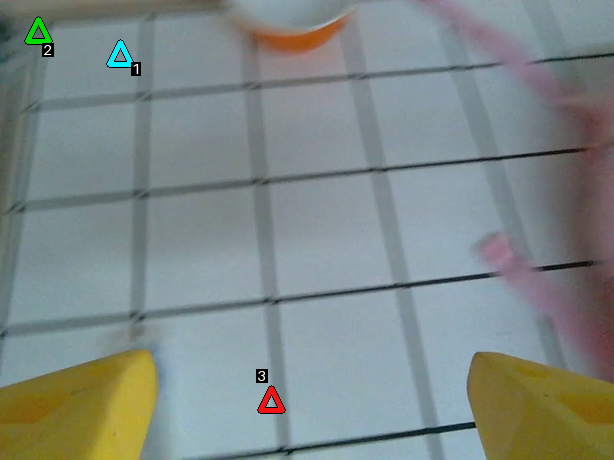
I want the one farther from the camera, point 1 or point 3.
Point 1
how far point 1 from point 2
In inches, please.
3.6 inches
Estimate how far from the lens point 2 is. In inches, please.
14.7 inches
